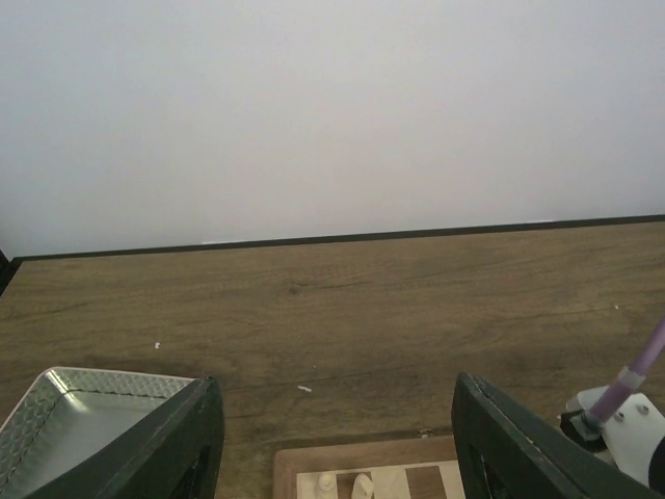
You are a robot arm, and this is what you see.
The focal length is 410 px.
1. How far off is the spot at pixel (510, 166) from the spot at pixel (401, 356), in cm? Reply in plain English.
I get 34.9 centimetres.
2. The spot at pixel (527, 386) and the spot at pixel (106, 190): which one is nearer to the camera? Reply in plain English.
The nearer one is the spot at pixel (527, 386).
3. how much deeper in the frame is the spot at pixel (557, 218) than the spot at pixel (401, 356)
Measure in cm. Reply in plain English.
The gap is 23.5 centimetres.
